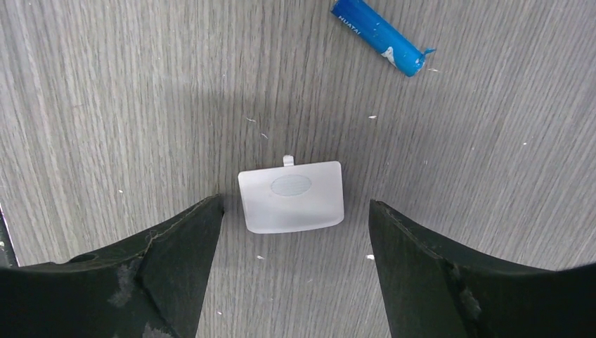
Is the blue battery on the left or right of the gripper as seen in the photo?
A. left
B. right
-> B
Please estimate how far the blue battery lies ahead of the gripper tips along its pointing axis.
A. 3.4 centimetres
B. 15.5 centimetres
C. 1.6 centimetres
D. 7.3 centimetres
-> A
